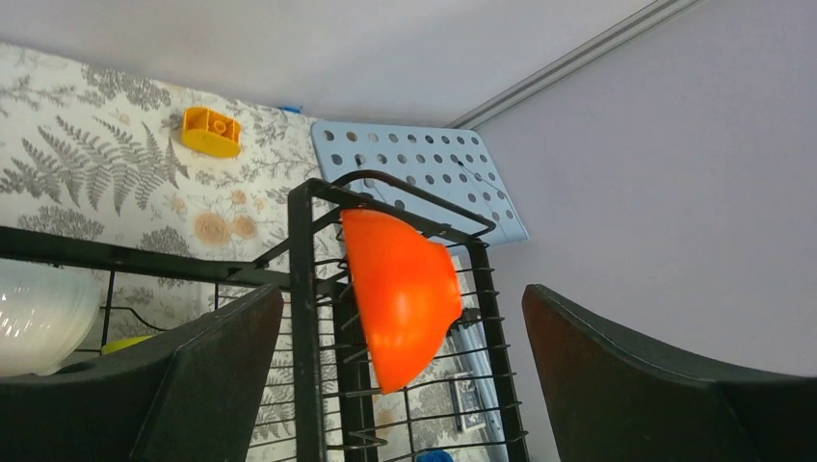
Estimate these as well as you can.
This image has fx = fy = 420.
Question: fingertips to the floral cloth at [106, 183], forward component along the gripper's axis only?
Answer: around 204 mm

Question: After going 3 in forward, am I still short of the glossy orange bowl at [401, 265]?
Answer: no

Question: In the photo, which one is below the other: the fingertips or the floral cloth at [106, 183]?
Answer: the fingertips

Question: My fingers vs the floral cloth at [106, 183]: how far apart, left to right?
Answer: left: 285 mm

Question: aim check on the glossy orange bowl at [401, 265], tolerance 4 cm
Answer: no

